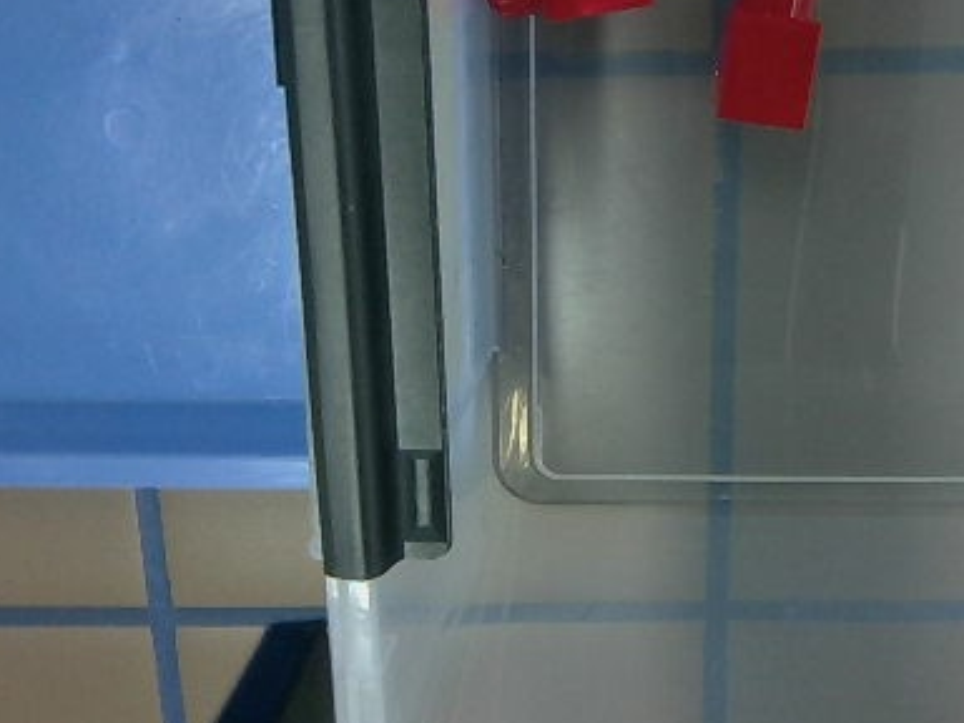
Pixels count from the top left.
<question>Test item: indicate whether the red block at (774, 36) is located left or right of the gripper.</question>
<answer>Right, judging by the image.</answer>
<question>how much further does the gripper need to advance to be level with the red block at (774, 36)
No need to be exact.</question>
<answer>Estimated 245 mm.</answer>
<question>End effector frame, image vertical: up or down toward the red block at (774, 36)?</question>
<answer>Head up to aim at the red block at (774, 36).</answer>
